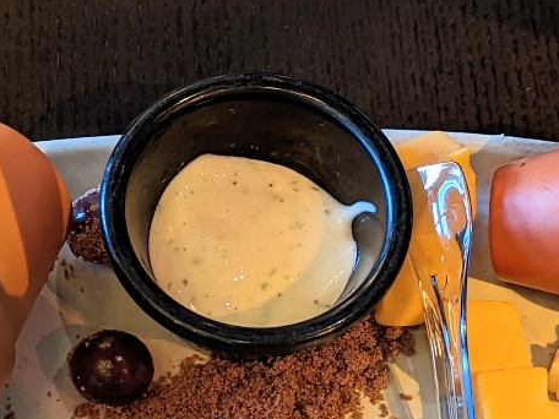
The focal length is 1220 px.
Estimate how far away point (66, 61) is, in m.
0.40
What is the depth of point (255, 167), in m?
0.34
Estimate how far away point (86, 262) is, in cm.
35.3
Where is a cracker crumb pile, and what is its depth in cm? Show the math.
Position in the image: (260, 415)
Edge pixels: (75, 415), (411, 351)
Apparent span = √((411 - 75)² + (415 - 351)²) = 342 px
Actual span ≈ 9.6 cm
Depth = focal length × actual span / apparent span = 1220 × 9.6 / 342 = 34.2 cm
